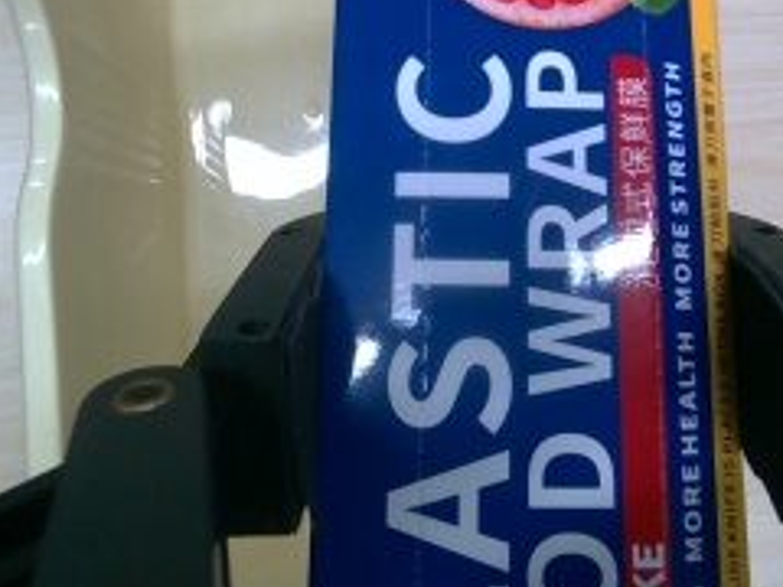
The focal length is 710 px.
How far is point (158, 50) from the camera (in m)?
0.346
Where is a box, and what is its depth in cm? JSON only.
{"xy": [530, 477], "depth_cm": 8.3}
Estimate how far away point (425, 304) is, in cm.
8.7
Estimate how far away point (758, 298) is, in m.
0.083
